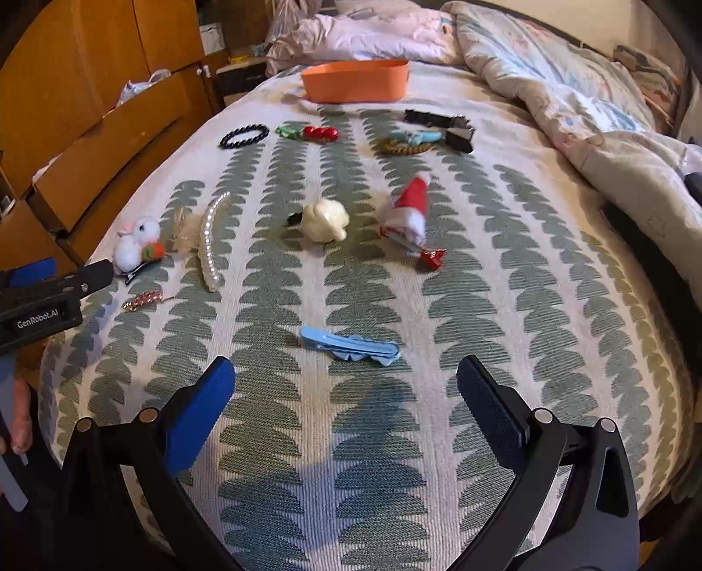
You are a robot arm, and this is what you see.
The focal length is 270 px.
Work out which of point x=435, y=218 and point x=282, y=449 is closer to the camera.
point x=282, y=449
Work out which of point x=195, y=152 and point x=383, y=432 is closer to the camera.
point x=383, y=432
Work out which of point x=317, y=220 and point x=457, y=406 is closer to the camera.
point x=457, y=406
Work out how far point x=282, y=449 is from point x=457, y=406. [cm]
9.7
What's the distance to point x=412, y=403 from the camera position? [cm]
13.3
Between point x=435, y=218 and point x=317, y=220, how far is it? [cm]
8.9
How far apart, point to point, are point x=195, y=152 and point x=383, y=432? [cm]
42.3
